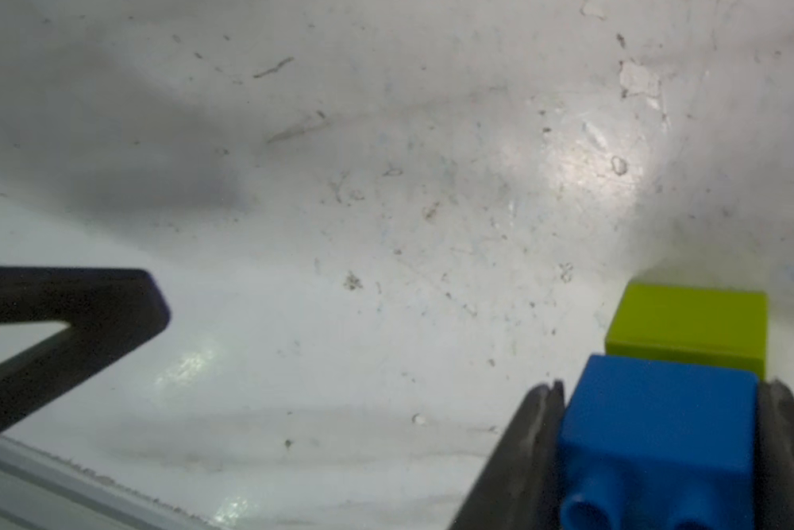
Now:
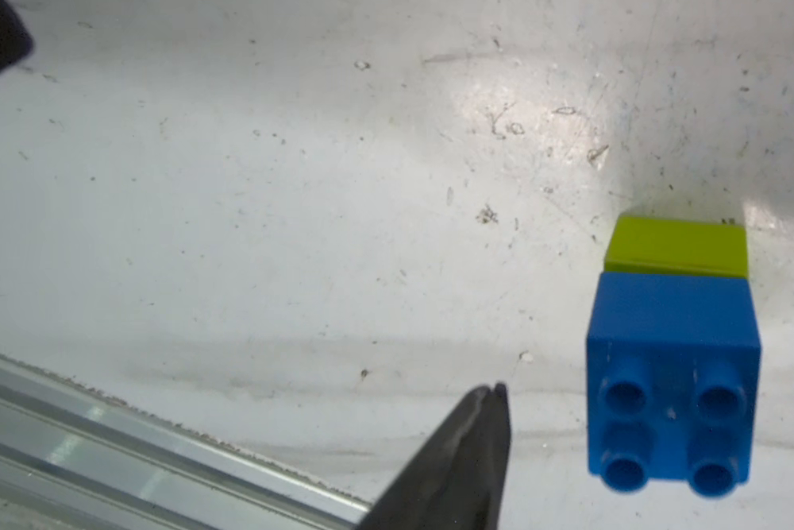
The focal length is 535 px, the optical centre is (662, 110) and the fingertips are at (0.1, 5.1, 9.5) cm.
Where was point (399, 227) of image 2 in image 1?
[284, 300]
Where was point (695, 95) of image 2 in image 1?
[503, 142]
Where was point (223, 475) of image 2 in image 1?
out of view
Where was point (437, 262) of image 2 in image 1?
[322, 331]
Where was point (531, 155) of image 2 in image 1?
[375, 219]
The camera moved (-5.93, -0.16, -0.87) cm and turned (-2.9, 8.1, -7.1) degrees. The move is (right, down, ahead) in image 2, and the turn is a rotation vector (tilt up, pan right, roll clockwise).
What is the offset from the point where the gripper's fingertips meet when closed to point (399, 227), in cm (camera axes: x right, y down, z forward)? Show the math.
In image 1: (284, 300)
Lens distortion: small
With the camera's turn undone = (284, 300) rotated by (2.9, -8.1, 7.1) degrees = (142, 234)
Shift in x = 142 - 399 = -257 px
Pixels from centre = 142 - 662 = -520 px
Depth = (focal length × move right - pixels from centre × move ahead) / shift = (535 × (-5.93) - (-520) × (-0.87)) / (-257) = (-3172.55 - 452.4) / (-257) = -3624.95 / (-257) = 14.1 cm
Right of the camera ≈ -6.9 cm
Down from the camera ≈ 2.9 cm
Offset = (right, down, depth) - fingertips = (-6.9, 2.9, 14.1) - (0.1, 5.1, 9.5) = (-7.0, -2.2, 4.6) cm
If I closed now, would that point be between the fingertips? no
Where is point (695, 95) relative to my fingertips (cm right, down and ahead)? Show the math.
In image 1: (503, 142)
Lens distortion: small
With the camera's turn undone = (503, 142) rotated by (2.9, -8.1, 7.1) degrees = (416, 90)
Shift in x = 416 - 695 = -279 px
Pixels from centre = 416 - 662 = -246 px
Depth = (focal length × move right - pixels from centre × move ahead) / shift = (535 × (-5.93) - (-246) × (-0.87)) / (-279) = (-3172.55 - 214.02) / (-279) = -3386.57 / (-279) = 12.1 cm
Right of the camera = (x - centre x) × depth / focal length = (695 - 662) × 12.1 / 535 = 0.7 cm
Down from the camera = (y - centre y) × depth / focal length = (95 - 110) × 12.1 / 535 = -0.3 cm
Offset = (right, down, depth) - fingertips = (0.7, -0.3, 12.1) - (0.1, 5.1, 9.5) = (0.6, -5.4, 2.6) cm
If I closed now, would that point be between the fingertips? no
